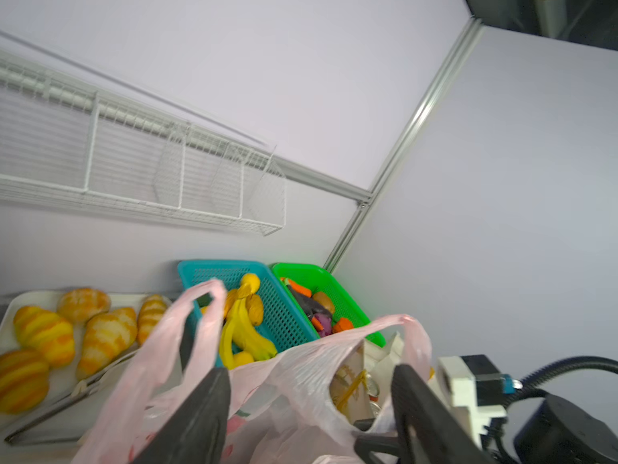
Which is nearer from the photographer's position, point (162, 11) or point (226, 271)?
point (162, 11)

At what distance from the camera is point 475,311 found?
717 millimetres

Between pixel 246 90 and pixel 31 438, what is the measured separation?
1.976ft

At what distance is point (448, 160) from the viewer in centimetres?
81.0

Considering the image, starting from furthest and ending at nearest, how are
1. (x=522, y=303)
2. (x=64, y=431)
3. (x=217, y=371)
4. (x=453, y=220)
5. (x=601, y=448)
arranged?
(x=453, y=220), (x=522, y=303), (x=64, y=431), (x=601, y=448), (x=217, y=371)

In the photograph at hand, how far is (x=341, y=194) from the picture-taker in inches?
34.29

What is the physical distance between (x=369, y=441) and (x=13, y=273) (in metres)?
0.656

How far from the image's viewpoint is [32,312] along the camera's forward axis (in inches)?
17.78

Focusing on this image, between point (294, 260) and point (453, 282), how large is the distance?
0.488 m

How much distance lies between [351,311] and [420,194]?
0.413 meters

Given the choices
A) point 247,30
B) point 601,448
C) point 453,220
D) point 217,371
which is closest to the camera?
point 217,371

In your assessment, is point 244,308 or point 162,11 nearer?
point 162,11

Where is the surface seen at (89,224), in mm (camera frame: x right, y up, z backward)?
(-430, 13, -522)

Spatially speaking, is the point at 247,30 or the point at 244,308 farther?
the point at 244,308

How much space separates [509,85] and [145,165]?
0.910m

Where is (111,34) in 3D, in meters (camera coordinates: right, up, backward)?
(-0.289, 0.269, -0.387)

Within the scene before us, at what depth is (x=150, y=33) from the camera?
409mm

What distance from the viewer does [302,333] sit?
675mm

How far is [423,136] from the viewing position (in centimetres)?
86.9

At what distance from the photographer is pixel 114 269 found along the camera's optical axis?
59.4 centimetres

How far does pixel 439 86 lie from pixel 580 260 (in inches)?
21.83

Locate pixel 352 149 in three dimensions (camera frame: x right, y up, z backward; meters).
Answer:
(0.127, 0.225, -0.785)

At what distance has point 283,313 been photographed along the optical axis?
72.0 centimetres
